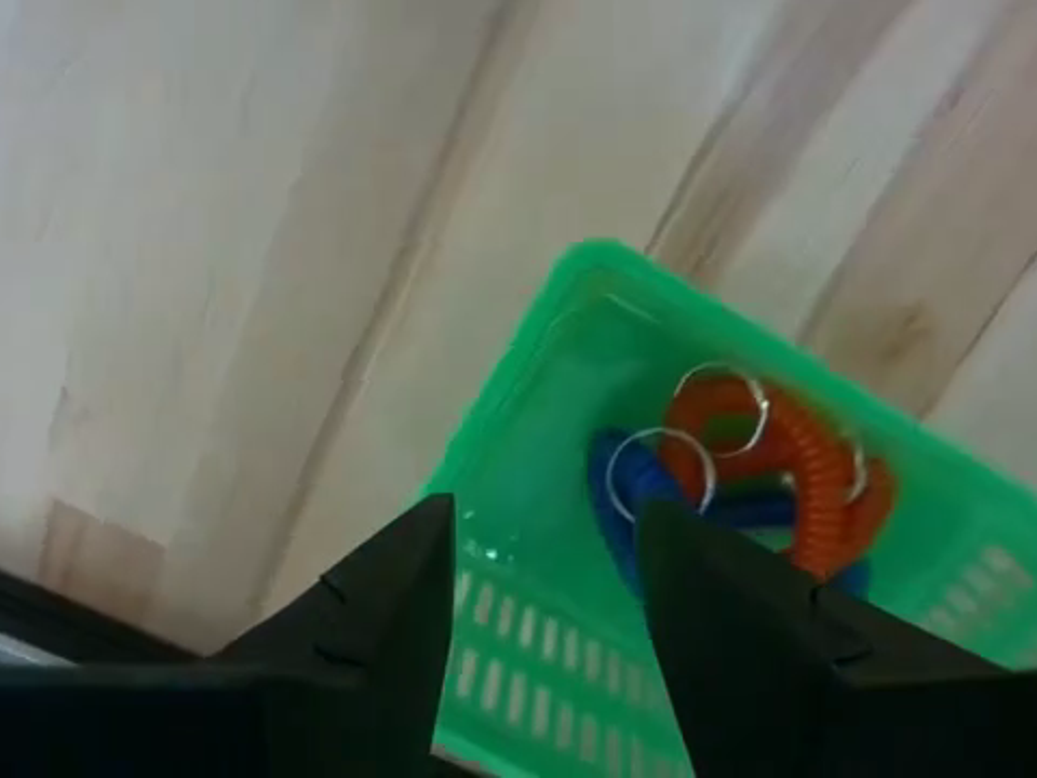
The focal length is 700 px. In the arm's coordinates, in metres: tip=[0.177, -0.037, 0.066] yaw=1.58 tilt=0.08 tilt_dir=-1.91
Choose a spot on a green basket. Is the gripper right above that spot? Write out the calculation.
Green basket: pixel (532, 433)
Going straight down, the gripper lands at: (549, 382)
Gap right in the picture ≈ -0.003 m
Gap up in the picture ≈ -0.014 m
Picture right, in the arm's axes = (cos(yaw), sin(yaw)) = (cos(1.58), sin(1.58)) = (-0.009, 1.000)
Picture up, in the arm's axes = (-sin(yaw), cos(yaw)) = (-1.000, -0.009)
Move = gap right · picture right + gap up · picture up = -0.003 · (-0.009, 1.000) + (-0.014) · (-1.000, -0.009) = (0.014, -0.003) m
Goal = tip + move = (0.177, -0.037) + (0.014, -0.003) = (0.191, -0.040) m
Length of the move = √(0.014² + (-0.003)²) = 0.014 m
Lined up (within 0.02 m)? 0.014 < 0.02, so yes
